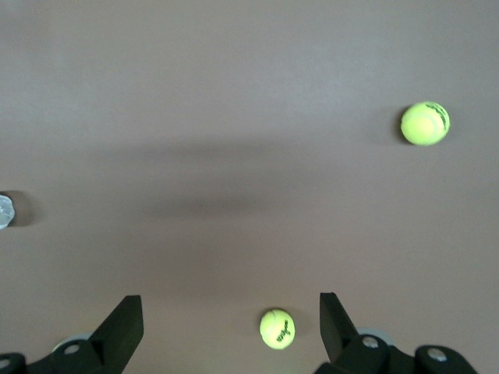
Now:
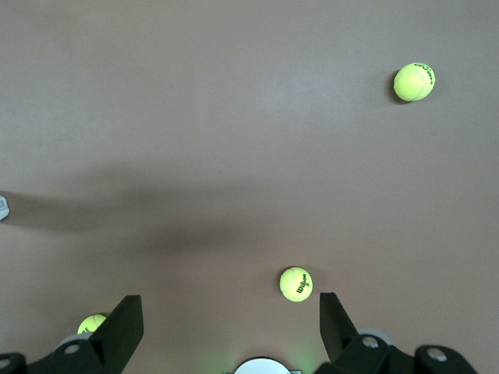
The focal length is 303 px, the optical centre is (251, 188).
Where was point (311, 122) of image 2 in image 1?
[304, 158]
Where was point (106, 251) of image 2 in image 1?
[80, 277]
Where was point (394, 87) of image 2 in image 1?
[402, 127]
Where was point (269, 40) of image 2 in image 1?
[261, 64]
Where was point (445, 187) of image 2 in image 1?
[450, 238]
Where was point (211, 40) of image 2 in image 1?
[195, 61]
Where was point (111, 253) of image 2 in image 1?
[85, 279]
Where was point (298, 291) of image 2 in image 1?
[278, 339]
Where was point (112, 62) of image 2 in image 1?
[85, 79]
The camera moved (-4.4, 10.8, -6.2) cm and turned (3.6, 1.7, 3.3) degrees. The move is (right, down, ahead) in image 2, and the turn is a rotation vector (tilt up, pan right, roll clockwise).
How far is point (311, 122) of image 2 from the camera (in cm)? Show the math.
In image 1: (304, 158)
Lens distortion: small
Without the rotation = (304, 158) rotated by (-3.6, -1.7, -3.3) degrees = (293, 175)
Parallax in y = 175 - 122 = 53 px
Pixels from centre = 175 - 188 = -13 px
Depth = (focal length · move down - pixels from centre · move ahead) / parallax = (303 · 10.8 - (-13) · (-6.2)) / 53 = (3272.4 - 80.6) / 53 = 3191.8 / 53 = 60.2 cm
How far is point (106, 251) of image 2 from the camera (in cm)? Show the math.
In image 1: (80, 277)
Lens distortion: small
Without the rotation = (80, 277) rotated by (-3.6, -1.7, -3.3) degrees = (70, 310)
Parallax in y = 310 - 251 = 59 px
Pixels from centre = 310 - 188 = 122 px
Depth = (focal length · move down - pixels from centre · move ahead) / parallax = (303 · 10.8 - 122 · (-6.2)) / 59 = (3272.4 - (-756.4)) / 59 = 4028.8 / 59 = 68.3 cm
